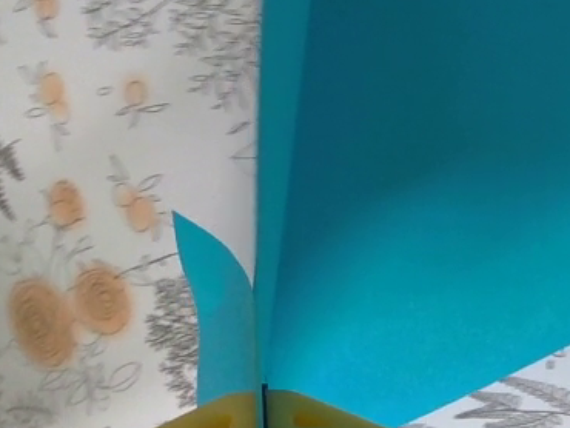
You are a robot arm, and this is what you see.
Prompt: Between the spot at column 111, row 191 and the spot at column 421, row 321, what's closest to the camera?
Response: The spot at column 421, row 321

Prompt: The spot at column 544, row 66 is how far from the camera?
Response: 13.7 cm

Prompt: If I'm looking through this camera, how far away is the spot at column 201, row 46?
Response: 18.6 cm

